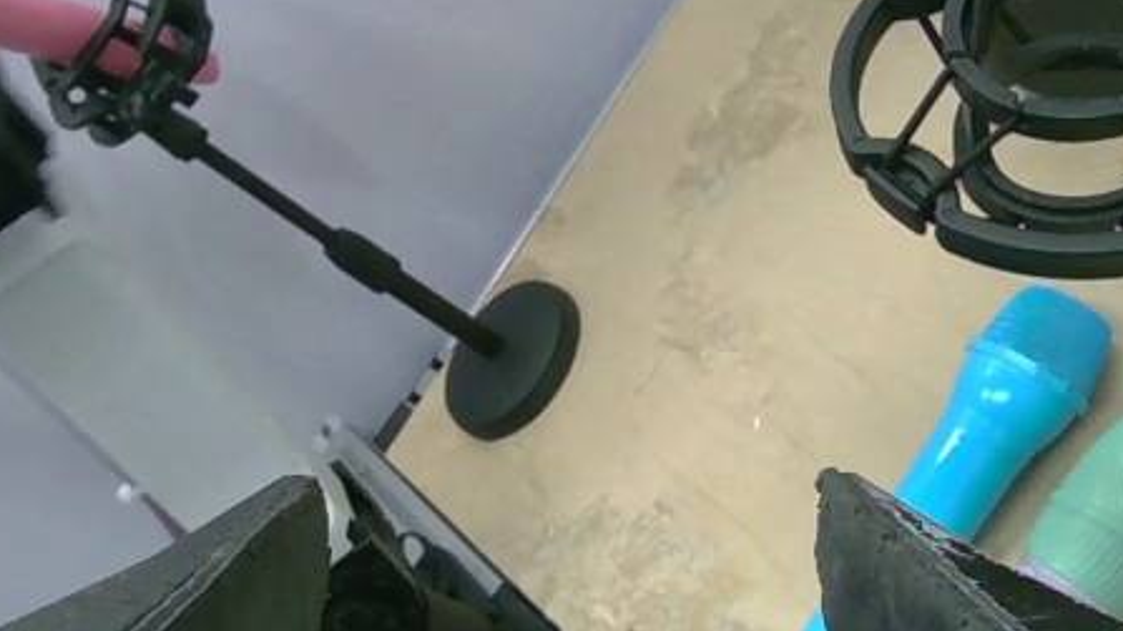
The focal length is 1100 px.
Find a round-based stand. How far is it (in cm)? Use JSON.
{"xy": [496, 388], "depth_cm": 68.7}
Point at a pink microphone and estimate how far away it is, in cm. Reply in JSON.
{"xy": [31, 23], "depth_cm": 53.3}
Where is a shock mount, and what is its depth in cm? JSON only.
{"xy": [1074, 86], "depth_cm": 21.7}
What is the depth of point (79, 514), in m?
0.744
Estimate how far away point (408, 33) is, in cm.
76.2
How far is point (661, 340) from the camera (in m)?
0.622
